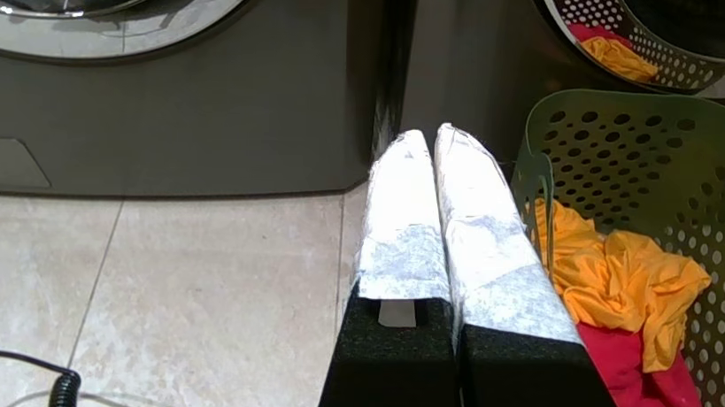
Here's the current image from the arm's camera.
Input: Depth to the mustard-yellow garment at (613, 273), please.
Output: 66.2 centimetres.
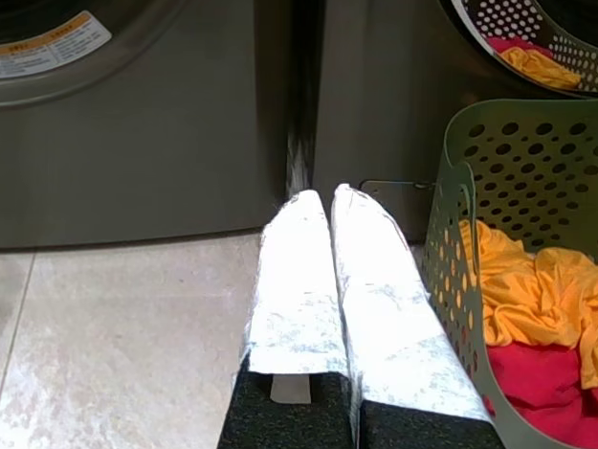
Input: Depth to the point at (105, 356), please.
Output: 81.2 centimetres.
